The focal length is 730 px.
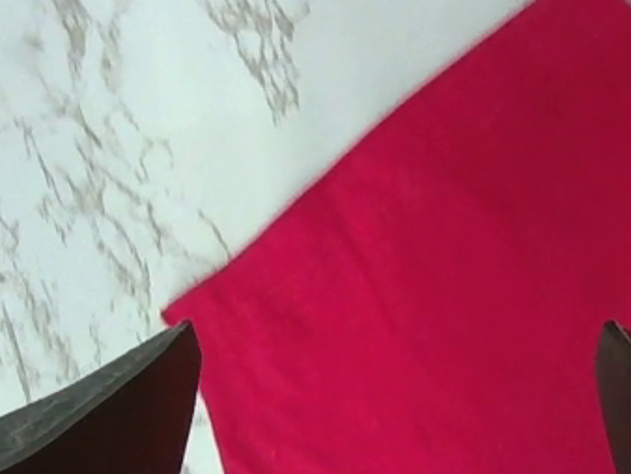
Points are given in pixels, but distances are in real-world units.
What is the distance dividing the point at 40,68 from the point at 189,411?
19.3 centimetres

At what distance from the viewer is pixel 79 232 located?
29.6cm

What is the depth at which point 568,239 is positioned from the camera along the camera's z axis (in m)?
0.204

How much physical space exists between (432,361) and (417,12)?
0.355ft

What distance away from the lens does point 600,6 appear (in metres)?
0.193

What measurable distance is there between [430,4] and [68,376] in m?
0.207

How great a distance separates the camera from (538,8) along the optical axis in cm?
20.1

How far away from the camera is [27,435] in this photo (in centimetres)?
9.5

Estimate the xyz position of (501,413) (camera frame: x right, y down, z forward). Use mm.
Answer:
(58, 55, 221)

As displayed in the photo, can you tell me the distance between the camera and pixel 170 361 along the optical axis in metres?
0.137

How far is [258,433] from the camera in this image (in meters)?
0.266

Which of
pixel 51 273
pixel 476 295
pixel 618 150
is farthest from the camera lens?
pixel 51 273

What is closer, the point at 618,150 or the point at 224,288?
the point at 618,150

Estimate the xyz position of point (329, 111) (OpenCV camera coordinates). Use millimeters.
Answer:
(5, -41, 237)

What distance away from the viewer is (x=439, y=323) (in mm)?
227

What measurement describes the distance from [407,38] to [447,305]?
0.083 meters

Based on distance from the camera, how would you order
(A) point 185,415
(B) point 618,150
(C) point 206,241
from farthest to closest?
(C) point 206,241, (B) point 618,150, (A) point 185,415

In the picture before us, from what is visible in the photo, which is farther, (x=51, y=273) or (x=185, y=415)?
(x=51, y=273)

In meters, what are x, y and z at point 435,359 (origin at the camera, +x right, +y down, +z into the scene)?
(0.038, 0.039, 0.229)

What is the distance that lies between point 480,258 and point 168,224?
0.118m

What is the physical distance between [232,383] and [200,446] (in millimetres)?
32

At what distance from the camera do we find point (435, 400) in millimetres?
231

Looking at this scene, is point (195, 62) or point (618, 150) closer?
point (618, 150)
